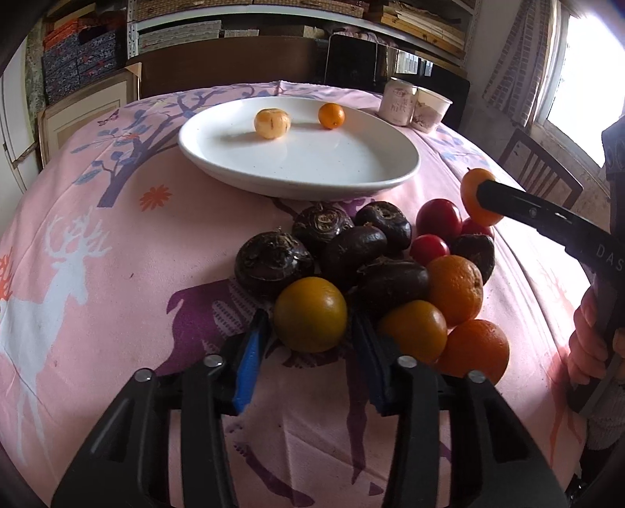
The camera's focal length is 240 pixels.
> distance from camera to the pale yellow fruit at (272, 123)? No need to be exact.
23cm
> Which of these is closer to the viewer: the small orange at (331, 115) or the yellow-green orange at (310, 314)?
the yellow-green orange
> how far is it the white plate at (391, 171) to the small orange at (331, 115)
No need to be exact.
13cm
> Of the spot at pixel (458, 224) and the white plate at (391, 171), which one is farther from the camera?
the white plate at (391, 171)
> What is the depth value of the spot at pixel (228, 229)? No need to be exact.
16cm
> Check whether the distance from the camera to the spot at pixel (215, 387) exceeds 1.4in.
yes
